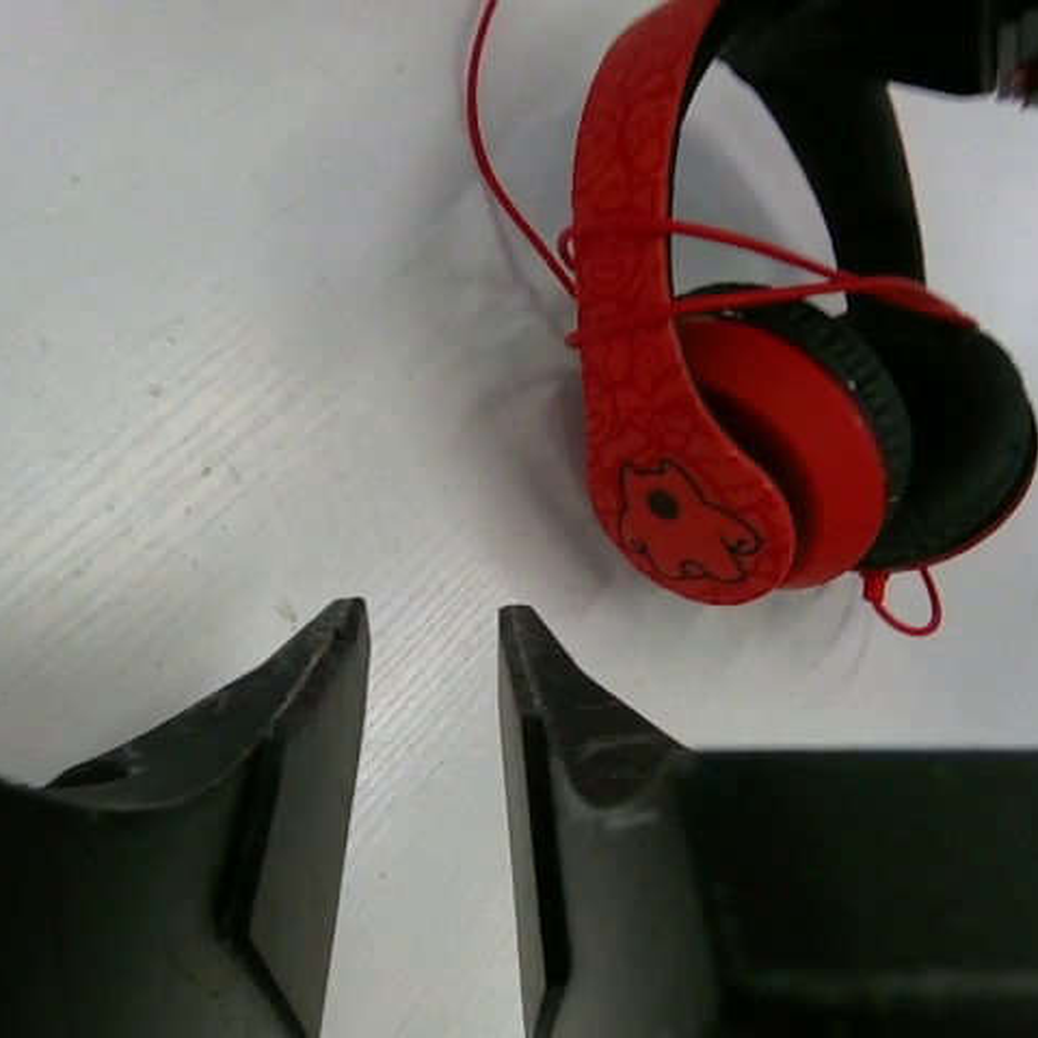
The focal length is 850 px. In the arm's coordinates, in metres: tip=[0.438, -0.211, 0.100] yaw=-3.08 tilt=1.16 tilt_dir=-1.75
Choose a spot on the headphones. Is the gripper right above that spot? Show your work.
Headphones: at (738, 411)
Where the gripper would land: (294, 650)
Error right in the picture ≈ 0.088 m
Error up in the picture ≈ 0.057 m
Picture right, in the arm's axes = (cos(yaw), sin(yaw)) = (cos(-3.08), sin(-3.08)) = (-0.998, -0.062)
Picture up, in the arm's axes = (-sin(yaw), cos(yaw)) = (0.062, -0.998)
Move = error right × picture right + error up × picture up = 0.088 × (-0.998, -0.062) + 0.057 × (0.062, -0.998) = (-0.084, -0.062) m
New position = tip + move = (0.438, -0.211) + (-0.084, -0.062) = (0.354, -0.273) m
Distance to move = √((-0.084)² + (-0.062)²) = 0.104 m
Lined up (within 0.02 m)? 0.104 ≥ 0.02, so no
